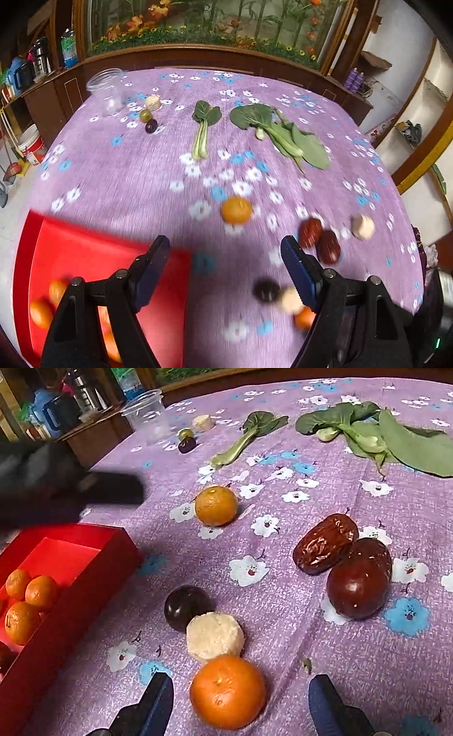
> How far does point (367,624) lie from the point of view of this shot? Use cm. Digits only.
13.8
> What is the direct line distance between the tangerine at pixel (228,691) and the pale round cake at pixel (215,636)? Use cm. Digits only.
3.5
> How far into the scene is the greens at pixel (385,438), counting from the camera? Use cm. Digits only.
25.1
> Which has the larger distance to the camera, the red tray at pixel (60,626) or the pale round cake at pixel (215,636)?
red tray
